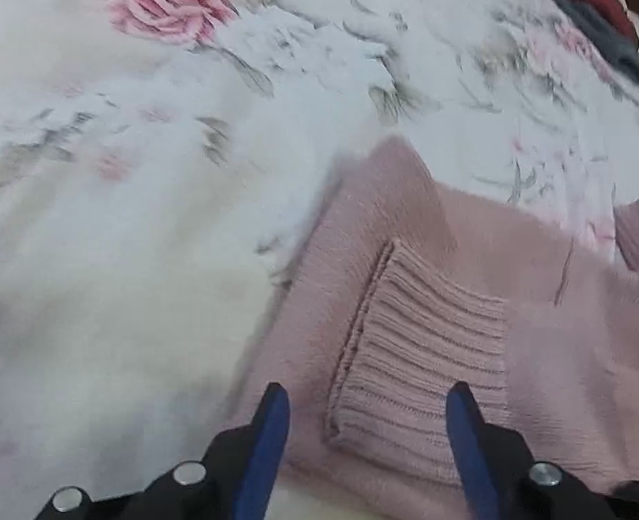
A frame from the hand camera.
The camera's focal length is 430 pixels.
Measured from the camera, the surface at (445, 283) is 176 millimeters away.
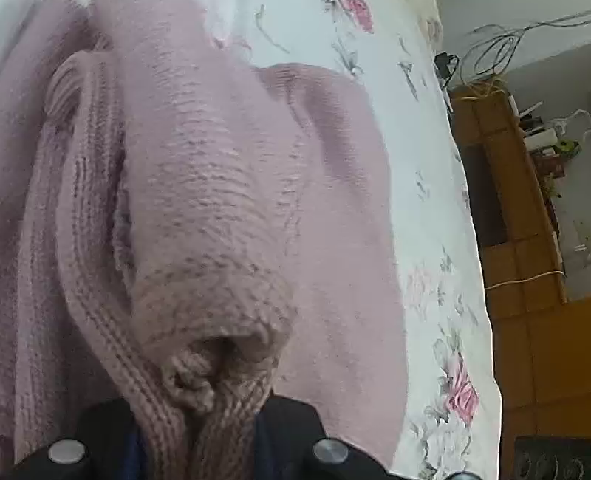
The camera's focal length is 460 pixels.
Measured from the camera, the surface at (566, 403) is 1480 millimeters away.
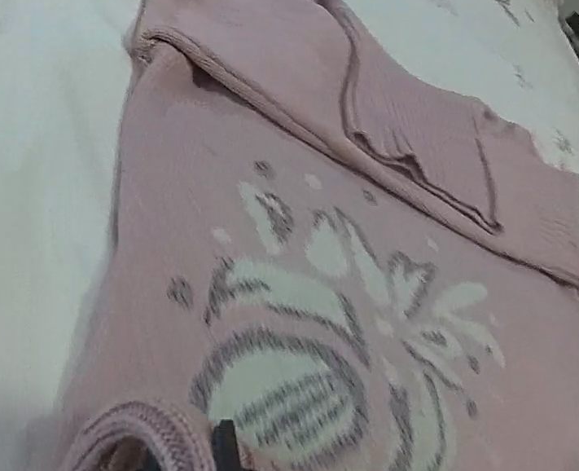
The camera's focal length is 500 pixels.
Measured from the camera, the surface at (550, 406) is 343 millimeters away.
